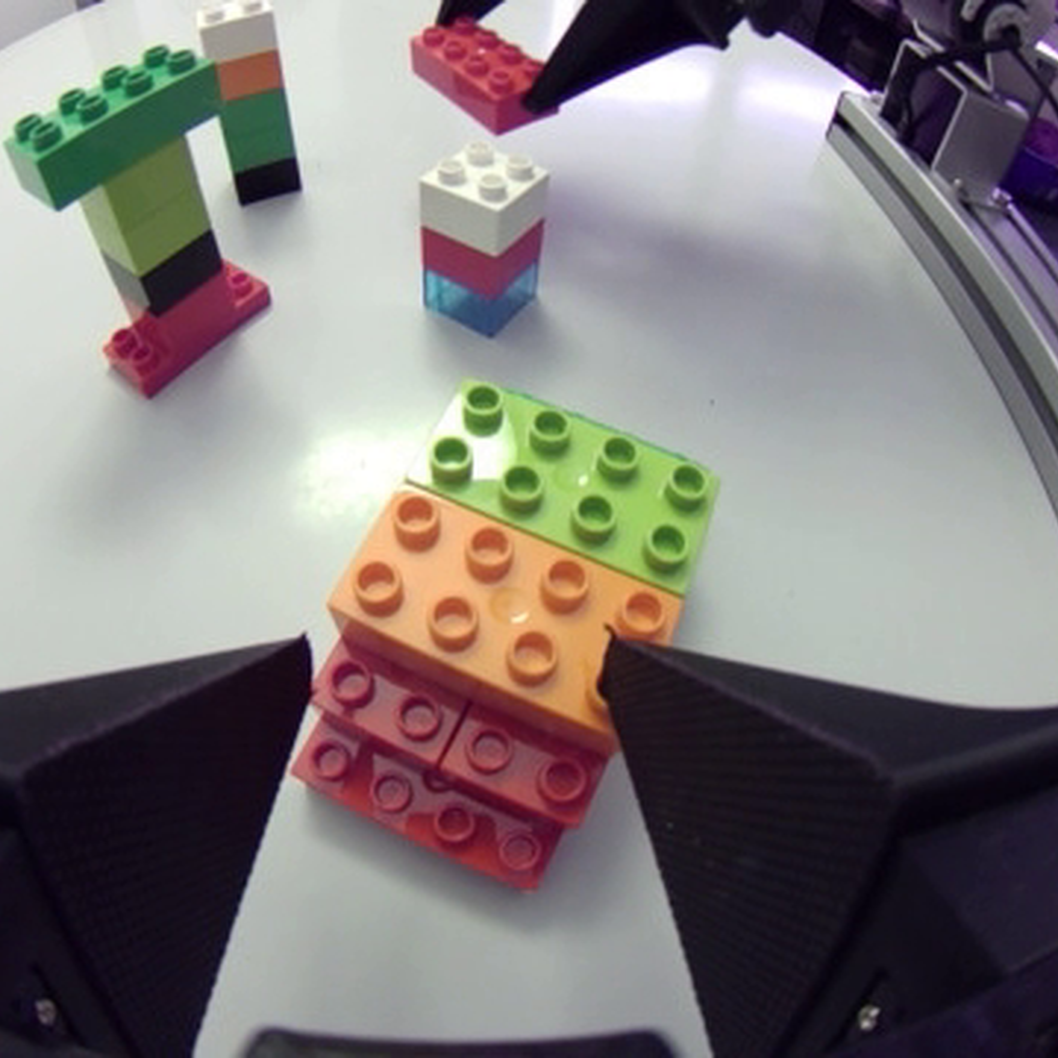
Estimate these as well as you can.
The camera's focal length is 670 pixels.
- the brick at (527, 459) max extent: 6.1 centimeters.
- the brick at (527, 459) depth: 14.0 centimeters.
